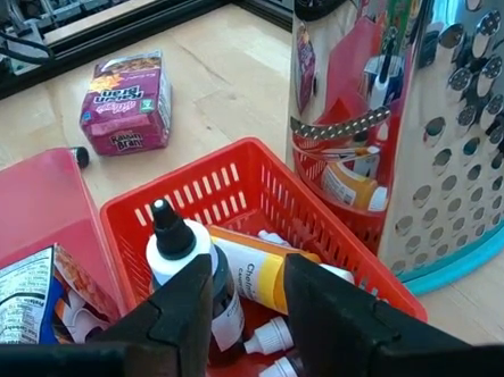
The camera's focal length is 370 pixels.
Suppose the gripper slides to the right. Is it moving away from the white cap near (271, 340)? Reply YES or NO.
NO.
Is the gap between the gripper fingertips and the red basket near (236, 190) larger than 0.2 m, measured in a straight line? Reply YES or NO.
NO.
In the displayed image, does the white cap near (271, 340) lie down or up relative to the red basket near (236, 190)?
Down.
